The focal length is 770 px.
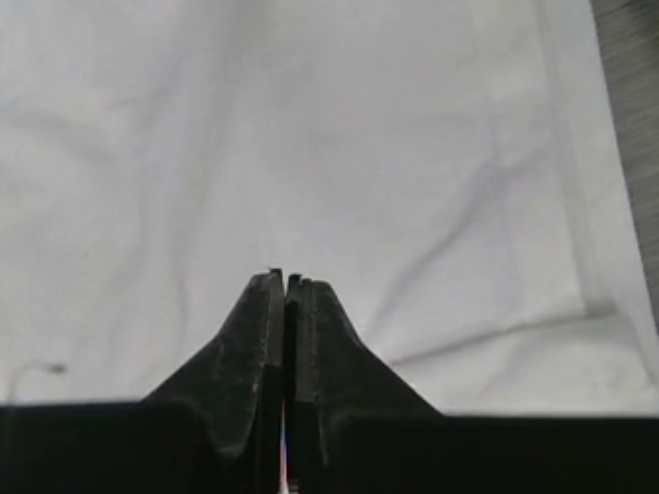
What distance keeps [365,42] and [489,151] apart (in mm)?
55

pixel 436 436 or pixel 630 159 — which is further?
pixel 630 159

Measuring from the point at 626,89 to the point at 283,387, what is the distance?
191 mm

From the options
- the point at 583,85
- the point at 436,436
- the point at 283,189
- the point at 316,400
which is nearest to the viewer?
the point at 436,436

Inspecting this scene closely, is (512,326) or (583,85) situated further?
(512,326)

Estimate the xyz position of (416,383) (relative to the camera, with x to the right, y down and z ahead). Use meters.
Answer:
(0.031, 0.048, 0.278)

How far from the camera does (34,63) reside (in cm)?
26.9

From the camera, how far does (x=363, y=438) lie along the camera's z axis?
0.116ft

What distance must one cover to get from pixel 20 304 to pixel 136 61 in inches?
4.15

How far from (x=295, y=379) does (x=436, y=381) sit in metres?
0.188

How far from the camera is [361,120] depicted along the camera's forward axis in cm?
25.7

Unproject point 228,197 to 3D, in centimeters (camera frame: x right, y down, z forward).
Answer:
(-3.6, -1.8, 27.1)

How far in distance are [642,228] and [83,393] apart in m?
0.213

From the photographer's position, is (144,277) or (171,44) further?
(144,277)

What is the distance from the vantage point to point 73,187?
0.278 meters

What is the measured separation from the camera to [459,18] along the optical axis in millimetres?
245

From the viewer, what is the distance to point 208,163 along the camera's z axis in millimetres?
269

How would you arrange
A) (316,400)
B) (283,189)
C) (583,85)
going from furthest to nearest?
(283,189) → (583,85) → (316,400)

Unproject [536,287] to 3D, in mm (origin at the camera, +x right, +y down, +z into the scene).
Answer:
(70, 13, 263)

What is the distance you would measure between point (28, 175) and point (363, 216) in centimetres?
12.5

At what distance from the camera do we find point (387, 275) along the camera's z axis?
0.270 metres

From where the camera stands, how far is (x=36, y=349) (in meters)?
0.297

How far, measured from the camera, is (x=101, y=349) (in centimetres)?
29.3
